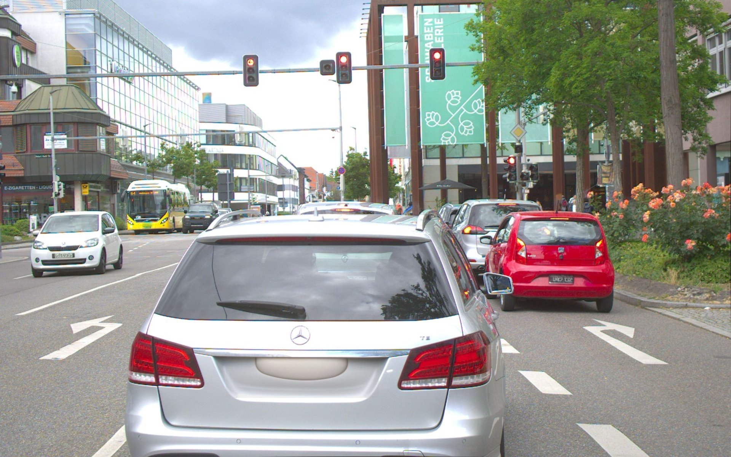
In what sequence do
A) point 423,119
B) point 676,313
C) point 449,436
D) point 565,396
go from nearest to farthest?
point 449,436, point 565,396, point 676,313, point 423,119

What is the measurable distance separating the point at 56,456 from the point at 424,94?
65670 millimetres

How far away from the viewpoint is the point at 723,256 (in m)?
22.7

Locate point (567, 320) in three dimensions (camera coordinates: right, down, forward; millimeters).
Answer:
(2749, 1295, 17577)

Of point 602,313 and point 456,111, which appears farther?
point 456,111

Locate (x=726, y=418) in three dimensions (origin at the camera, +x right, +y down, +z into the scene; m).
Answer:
(2.66, 1.41, 9.55)

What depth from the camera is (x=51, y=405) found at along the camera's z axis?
10.0 metres

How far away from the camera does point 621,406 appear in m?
10.1

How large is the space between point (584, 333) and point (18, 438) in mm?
8886

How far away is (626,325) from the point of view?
17.0 meters

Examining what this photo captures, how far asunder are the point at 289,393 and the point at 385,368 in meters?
0.43

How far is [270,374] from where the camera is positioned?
225 inches

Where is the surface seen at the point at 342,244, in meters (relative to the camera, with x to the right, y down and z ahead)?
(-0.10, 0.09, 5.97)

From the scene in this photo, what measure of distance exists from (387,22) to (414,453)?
68362mm

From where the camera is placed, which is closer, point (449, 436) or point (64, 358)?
point (449, 436)

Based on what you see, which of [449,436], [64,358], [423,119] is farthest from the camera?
[423,119]

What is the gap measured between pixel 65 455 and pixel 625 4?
29683mm

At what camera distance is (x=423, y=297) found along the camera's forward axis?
5695mm

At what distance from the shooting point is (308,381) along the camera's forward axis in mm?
5709

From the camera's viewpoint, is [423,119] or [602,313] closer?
[602,313]

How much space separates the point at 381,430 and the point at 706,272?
698 inches

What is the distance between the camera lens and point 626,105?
35134 mm

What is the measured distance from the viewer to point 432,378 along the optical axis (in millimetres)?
5681
